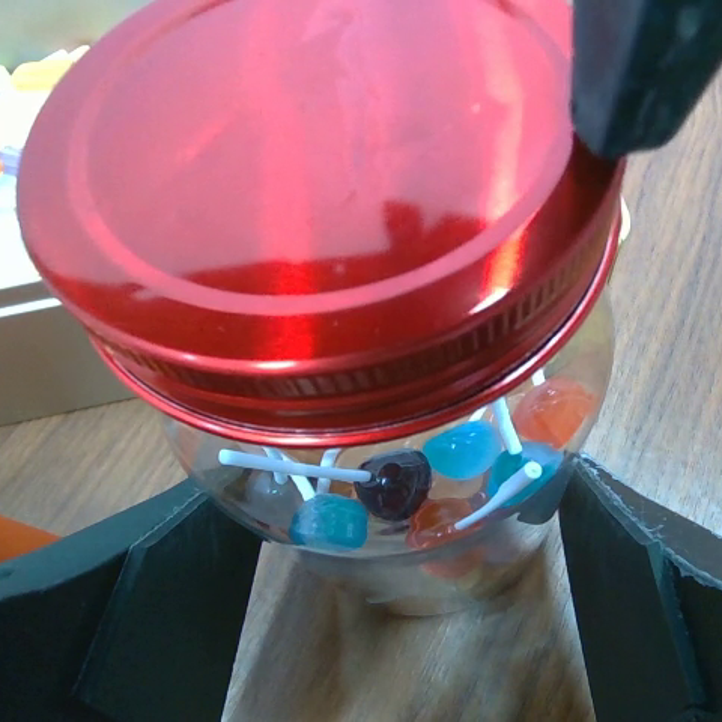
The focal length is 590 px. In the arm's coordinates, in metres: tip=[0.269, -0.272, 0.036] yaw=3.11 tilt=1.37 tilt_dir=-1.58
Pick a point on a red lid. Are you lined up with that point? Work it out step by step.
Red lid: pixel (322, 218)
Going straight down, the gripper lands at: (415, 462)
Gap right in the picture ≈ 0.006 m, ignoring height (the point only appears left of the landing spot because of the viewpoint)
Gap up in the picture ≈ -0.016 m, ignoring height (the point only appears above the landing spot because of the viewpoint)
Picture right, in the arm's axes = (cos(yaw), sin(yaw)) = (cos(3.11), sin(3.11)) = (-1.000, 0.032)
Picture up, in the arm's axes = (-sin(yaw), cos(yaw)) = (-0.032, -1.000)
Move = gap right × picture right + gap up × picture up = 0.006 × (-1.000, 0.032) + (-0.016) × (-0.032, -1.000) = (-0.005, 0.016) m
New position = tip + move = (0.269, -0.272) + (-0.005, 0.016) = (0.264, -0.256) m
Length of the move = √((-0.005)² + 0.016²) = 0.017 m
Lined up (within 0.02 m)? 0.017 < 0.02, so yes
